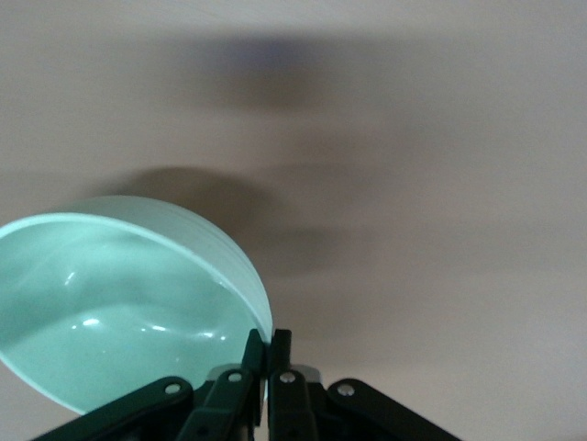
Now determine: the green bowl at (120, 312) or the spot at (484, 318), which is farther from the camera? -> the spot at (484, 318)
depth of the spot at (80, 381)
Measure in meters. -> about 0.174 m
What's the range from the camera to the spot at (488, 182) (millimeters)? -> about 206 mm
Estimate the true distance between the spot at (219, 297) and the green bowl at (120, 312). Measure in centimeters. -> about 5.4 cm
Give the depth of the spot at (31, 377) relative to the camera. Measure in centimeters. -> about 15.9 cm
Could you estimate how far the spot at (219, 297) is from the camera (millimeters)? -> about 200 mm
